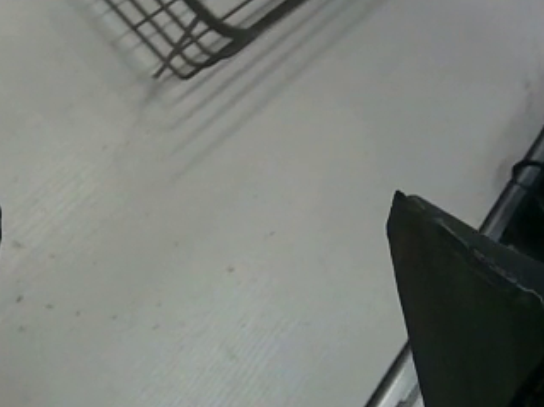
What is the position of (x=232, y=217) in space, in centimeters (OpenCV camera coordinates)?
(-2.5, 0.8, 41.8)

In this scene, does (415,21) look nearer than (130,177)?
No

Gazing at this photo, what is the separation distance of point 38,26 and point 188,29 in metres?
0.121

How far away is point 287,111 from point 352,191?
0.071m

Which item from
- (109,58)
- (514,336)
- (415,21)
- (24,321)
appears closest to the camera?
(514,336)

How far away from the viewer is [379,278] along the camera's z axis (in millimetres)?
451

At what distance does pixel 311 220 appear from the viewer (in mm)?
441

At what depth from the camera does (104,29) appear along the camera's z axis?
1.370 ft

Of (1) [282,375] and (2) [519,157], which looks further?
(2) [519,157]

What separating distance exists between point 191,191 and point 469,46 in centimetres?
28.6

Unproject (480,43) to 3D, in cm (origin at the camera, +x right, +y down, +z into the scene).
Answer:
(17.5, -13.6, 56.2)

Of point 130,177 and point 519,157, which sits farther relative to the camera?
point 519,157

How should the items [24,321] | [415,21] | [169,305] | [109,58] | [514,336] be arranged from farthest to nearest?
[415,21]
[109,58]
[169,305]
[24,321]
[514,336]

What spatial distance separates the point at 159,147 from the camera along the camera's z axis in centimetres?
41.1

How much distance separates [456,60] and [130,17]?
0.270 metres

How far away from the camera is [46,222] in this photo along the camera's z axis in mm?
368

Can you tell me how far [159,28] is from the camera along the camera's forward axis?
1.309 feet

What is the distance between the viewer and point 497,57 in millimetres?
566

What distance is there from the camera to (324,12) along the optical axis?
1.644 ft

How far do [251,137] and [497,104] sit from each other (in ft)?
0.743

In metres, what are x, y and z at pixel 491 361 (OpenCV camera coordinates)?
(0.034, 0.024, 0.108)

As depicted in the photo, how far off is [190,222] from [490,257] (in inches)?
11.91

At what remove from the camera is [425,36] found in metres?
0.538
